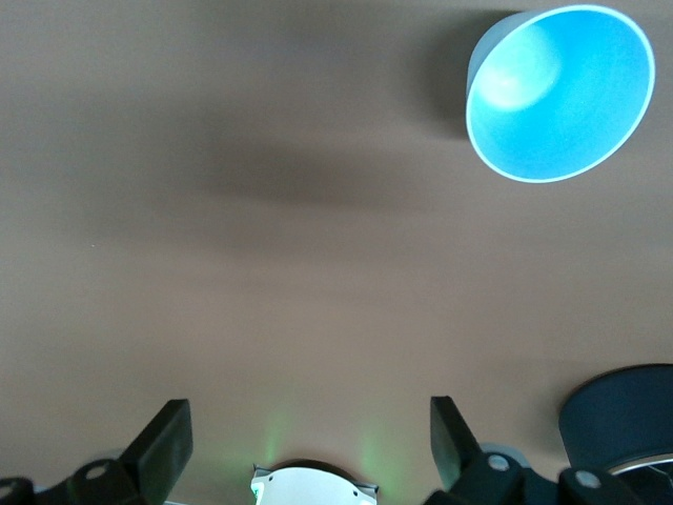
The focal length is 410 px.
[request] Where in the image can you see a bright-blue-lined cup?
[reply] <557, 88>
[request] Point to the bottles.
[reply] can't see any bottles
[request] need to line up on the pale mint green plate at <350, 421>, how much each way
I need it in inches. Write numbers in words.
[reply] not in this picture
